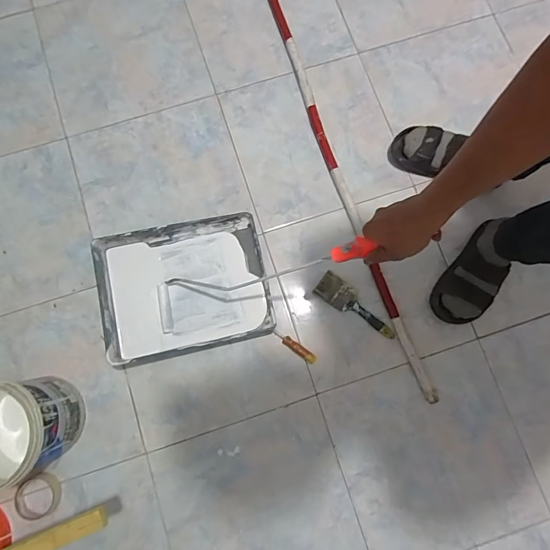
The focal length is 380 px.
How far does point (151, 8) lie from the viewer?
39.56 inches

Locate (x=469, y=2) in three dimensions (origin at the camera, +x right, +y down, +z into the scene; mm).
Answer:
(522, -732, 1011)

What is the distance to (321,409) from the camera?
2.715ft

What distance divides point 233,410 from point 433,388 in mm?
439

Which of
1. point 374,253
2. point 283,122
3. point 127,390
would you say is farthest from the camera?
point 283,122

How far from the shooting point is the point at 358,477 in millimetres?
800

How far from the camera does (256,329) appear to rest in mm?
818

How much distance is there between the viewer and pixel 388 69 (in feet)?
3.192

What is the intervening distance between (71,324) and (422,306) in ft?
2.638

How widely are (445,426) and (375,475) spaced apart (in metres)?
0.182

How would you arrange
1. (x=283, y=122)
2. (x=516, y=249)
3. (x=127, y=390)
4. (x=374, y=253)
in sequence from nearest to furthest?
(x=374, y=253) → (x=516, y=249) → (x=127, y=390) → (x=283, y=122)

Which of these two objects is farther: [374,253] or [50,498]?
[50,498]

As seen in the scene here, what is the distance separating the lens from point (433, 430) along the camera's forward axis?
2.658 feet

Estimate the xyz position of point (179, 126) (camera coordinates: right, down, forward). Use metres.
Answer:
(-0.237, -0.370, 0.939)

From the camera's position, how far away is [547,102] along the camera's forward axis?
318 millimetres

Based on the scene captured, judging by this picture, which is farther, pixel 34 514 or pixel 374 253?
pixel 34 514

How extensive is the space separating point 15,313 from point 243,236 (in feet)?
1.803

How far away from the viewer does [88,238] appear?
2.897 feet

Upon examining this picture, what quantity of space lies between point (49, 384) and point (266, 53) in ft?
3.063

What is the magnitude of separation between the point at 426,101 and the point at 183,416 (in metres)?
0.965

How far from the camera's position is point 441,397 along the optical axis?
2.680 feet

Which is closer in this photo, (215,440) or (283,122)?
(215,440)

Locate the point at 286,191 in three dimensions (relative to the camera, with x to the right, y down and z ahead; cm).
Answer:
(2.7, -20.3, 91.5)
